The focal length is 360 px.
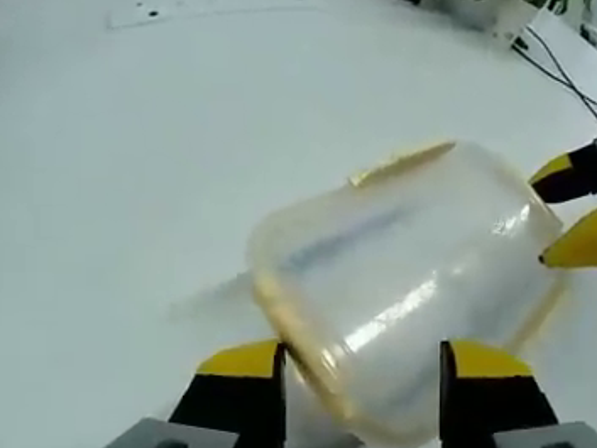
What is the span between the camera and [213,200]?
228 millimetres

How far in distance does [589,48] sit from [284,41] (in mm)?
1472

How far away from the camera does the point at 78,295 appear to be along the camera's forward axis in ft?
0.567

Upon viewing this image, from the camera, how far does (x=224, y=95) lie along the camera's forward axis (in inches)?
11.15

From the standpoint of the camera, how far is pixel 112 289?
181 mm

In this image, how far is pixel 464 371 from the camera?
0.089 meters

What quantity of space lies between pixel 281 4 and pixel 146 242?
1.189 feet

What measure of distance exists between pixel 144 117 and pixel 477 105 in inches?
14.45

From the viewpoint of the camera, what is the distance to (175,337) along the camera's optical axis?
0.580ft

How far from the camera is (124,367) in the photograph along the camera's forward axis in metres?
0.160

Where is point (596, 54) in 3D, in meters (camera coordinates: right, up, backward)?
(1.205, 0.675, -0.967)

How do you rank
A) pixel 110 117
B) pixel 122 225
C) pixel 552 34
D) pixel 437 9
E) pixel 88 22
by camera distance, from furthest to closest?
pixel 552 34
pixel 437 9
pixel 88 22
pixel 110 117
pixel 122 225

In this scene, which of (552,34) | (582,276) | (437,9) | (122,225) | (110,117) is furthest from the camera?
(552,34)

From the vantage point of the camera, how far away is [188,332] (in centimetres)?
18.0

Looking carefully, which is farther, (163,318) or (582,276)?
(582,276)

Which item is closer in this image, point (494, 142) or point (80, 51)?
point (80, 51)

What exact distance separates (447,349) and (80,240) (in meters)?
0.201

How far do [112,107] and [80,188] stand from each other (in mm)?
80

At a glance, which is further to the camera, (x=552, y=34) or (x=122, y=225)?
(x=552, y=34)

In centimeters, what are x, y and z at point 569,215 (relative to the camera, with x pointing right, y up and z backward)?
(28.9, 0.0, -30.7)

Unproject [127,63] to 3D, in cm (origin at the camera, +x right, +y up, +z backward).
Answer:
(-16.4, 13.7, -27.9)

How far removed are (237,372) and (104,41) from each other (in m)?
0.343

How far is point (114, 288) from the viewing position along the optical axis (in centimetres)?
18.1
